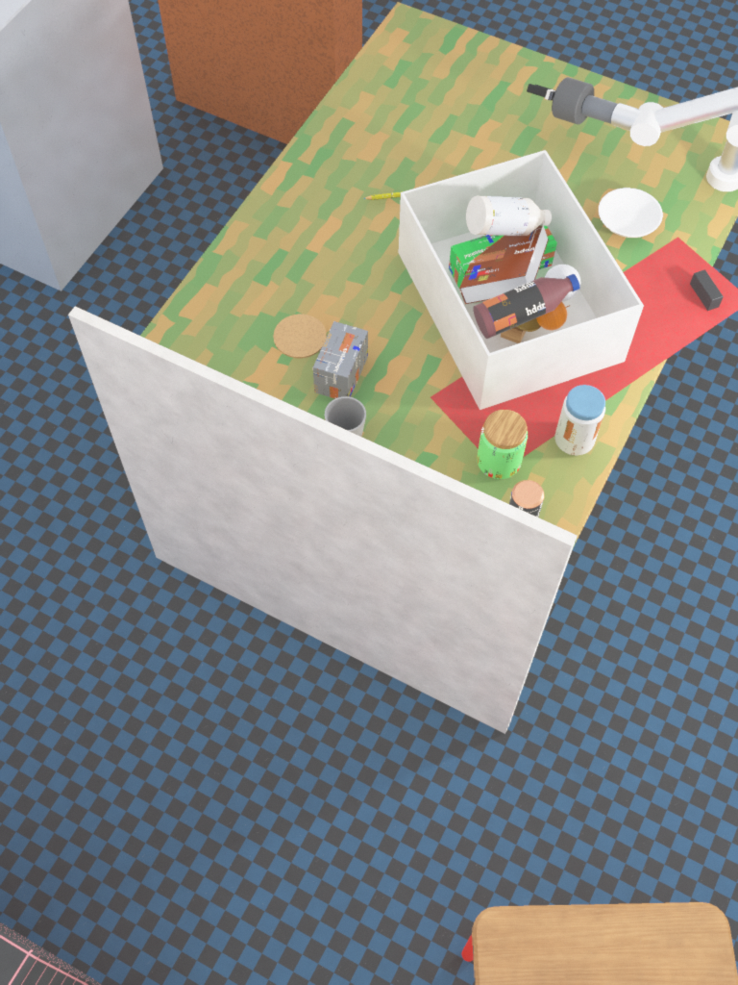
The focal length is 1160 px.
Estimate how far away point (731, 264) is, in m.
3.263
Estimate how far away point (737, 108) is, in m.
2.211
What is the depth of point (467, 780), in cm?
255.9
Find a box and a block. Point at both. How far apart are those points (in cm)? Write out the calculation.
Box: at (340, 361), depth ≈ 209.8 cm
Block: at (706, 290), depth ≈ 223.8 cm
Difference across the image ≈ 71.9 cm
Depth difference = 223.8 - 209.8 = 14.0 cm
Distance = sqrt(difference across the image^2 + depth difference^2) = sqrt(71.9^2 + 14.0^2) = 73.3 cm
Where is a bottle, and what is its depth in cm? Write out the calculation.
Pixel: (504, 215)
Edge pixels: (466, 215), (551, 215)
Span in pixels = 551 - 466 = 85 px
Physical span ≈ 16.8 cm
Distance from the camera = focal length * physical span / span in pixels = 1160 * 16.8 / 85 = 229.3 cm
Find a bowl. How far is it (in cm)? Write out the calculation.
Pixel: (630, 213)
Edge pixels: (599, 213), (661, 213)
Span in pixels = 661 - 599 = 62 px
Physical span ≈ 12.5 cm
Distance from the camera = focal length * physical span / span in pixels = 1160 * 12.5 / 62 = 233.9 cm
